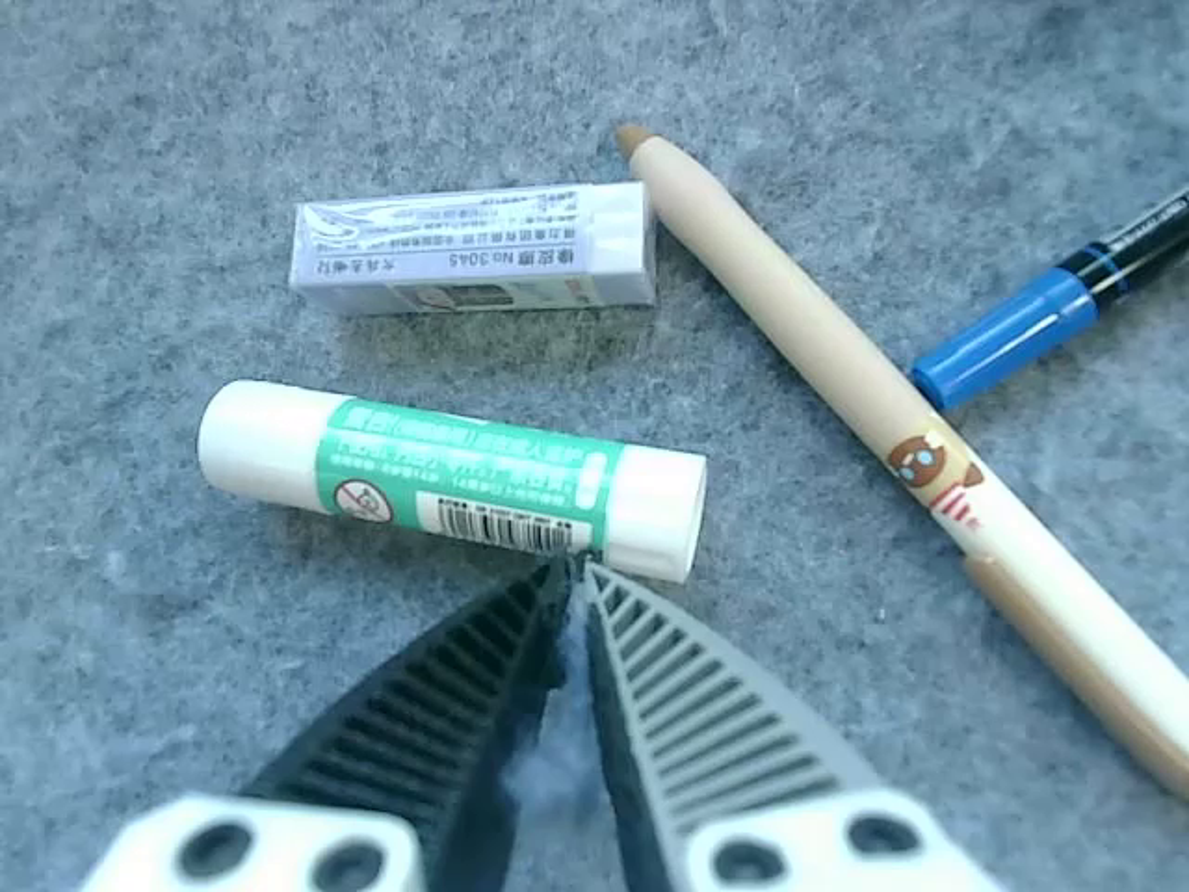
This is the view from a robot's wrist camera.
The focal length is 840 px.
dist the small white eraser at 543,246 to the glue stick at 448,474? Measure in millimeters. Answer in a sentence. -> The segment joining the small white eraser at 543,246 and the glue stick at 448,474 has a length of 39 millimeters.
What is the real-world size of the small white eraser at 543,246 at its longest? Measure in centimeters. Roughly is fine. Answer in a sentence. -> Measured end to end, the small white eraser at 543,246 is approximately 6 centimeters.
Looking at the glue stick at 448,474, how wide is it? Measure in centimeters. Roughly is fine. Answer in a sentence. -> A grasp on the glue stick at 448,474 requires a jaw opening of about 2 centimeters.
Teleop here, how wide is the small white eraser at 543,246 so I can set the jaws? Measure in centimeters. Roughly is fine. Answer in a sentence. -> The small white eraser at 543,246 measures 2 centimeters across.
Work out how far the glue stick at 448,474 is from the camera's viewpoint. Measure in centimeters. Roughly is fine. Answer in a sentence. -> In camera coordinates, the glue stick at 448,474 has a depth of 13 centimeters.
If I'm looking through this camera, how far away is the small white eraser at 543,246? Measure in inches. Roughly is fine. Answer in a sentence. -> The depth of the small white eraser at 543,246 is 5 inches.
